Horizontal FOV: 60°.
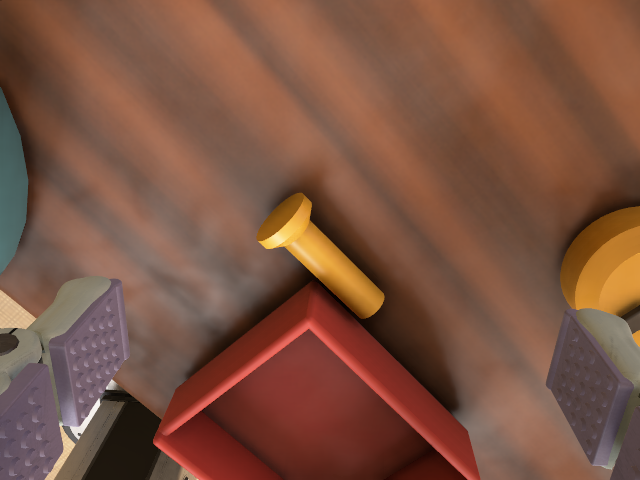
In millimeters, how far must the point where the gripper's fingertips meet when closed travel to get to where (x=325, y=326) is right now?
95

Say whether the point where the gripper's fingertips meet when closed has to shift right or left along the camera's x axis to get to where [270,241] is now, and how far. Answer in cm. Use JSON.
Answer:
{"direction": "left", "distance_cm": 2.5}

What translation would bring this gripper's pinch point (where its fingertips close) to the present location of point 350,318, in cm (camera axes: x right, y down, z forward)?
(1.0, 1.5, 12.2)

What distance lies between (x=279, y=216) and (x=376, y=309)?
0.203 feet

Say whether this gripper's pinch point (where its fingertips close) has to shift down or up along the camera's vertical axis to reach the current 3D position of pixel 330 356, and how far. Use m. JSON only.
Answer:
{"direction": "down", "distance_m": 0.035}

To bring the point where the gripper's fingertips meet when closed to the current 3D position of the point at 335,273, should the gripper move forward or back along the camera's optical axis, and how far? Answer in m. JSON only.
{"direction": "forward", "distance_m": 0.104}

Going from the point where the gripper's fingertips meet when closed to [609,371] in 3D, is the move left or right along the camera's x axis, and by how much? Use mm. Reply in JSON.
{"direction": "right", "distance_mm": 53}

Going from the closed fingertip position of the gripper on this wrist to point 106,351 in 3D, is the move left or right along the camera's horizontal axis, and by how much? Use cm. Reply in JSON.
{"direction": "left", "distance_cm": 5.4}

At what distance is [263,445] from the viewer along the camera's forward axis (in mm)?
296

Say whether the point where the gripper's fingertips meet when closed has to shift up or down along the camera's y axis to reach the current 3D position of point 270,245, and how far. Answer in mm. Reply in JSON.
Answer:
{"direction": "up", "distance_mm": 20}

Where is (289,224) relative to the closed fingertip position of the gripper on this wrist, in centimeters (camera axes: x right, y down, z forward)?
(-1.7, -2.9, 8.6)

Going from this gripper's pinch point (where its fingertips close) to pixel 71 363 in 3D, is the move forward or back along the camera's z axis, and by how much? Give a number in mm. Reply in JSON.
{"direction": "back", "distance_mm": 25}

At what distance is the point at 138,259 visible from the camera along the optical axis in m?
0.265

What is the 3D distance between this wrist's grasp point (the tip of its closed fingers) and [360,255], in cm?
12.2

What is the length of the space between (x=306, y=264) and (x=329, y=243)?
1.4cm

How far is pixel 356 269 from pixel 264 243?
4.5 cm

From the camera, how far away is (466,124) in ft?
0.758

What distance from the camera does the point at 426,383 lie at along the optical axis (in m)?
0.285

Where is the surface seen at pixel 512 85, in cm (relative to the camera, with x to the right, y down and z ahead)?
(7.8, -6.3, 22.4)

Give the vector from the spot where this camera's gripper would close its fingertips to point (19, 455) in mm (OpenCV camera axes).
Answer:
(-57, 15, -42)
